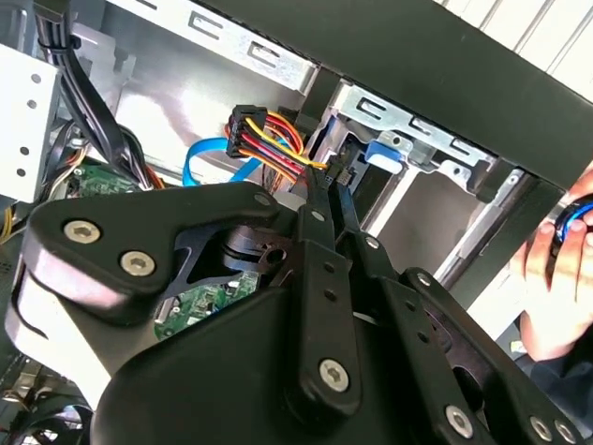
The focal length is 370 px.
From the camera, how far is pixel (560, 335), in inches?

17.1 inches.

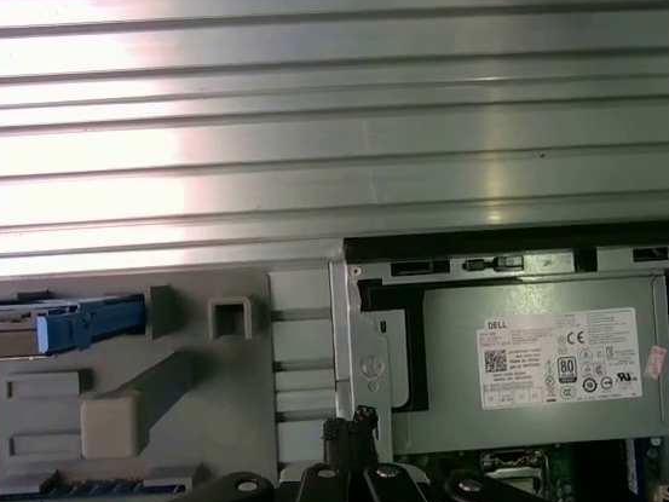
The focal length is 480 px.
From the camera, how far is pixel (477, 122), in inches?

15.4 inches.

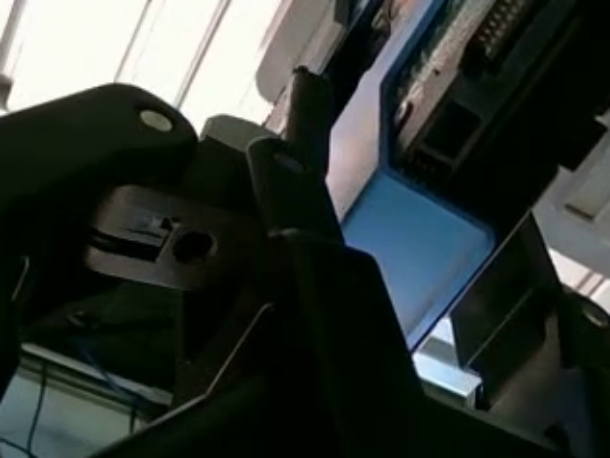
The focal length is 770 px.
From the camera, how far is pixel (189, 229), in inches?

4.1 inches.

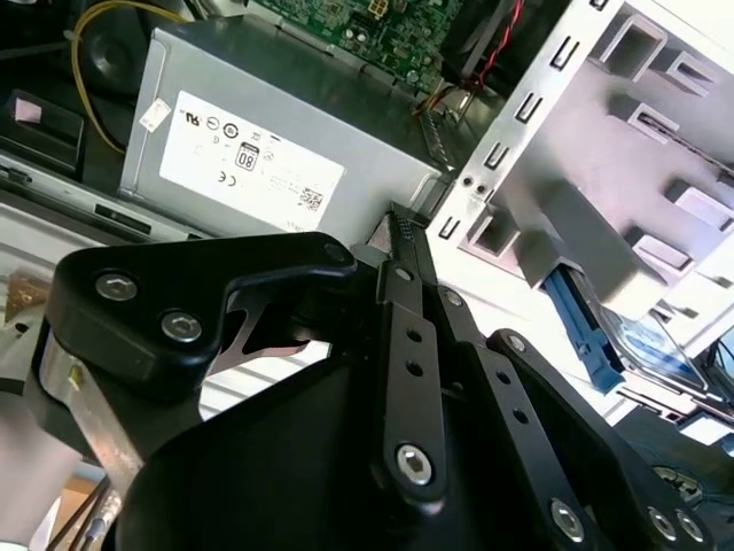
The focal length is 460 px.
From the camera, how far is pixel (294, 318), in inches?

4.4 inches.

